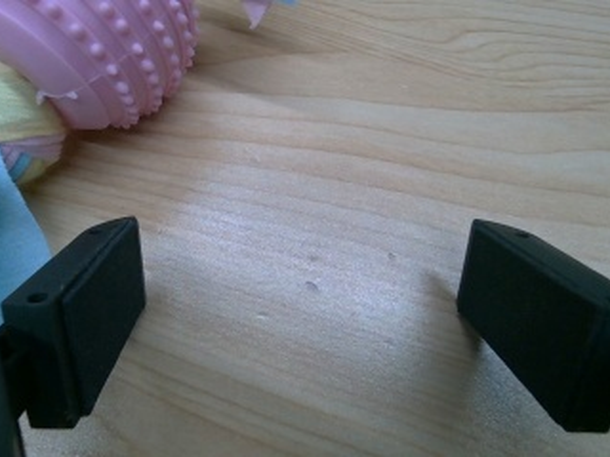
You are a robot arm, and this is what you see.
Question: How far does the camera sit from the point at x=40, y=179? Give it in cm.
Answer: 11.2 centimeters.

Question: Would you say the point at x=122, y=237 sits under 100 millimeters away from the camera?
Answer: Yep.

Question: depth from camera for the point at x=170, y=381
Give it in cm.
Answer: 9.1 centimeters.

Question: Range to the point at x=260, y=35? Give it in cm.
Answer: 14.5 centimeters.

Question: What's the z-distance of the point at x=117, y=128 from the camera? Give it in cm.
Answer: 12.2 centimeters.

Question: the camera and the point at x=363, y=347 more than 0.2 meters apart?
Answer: Nope.

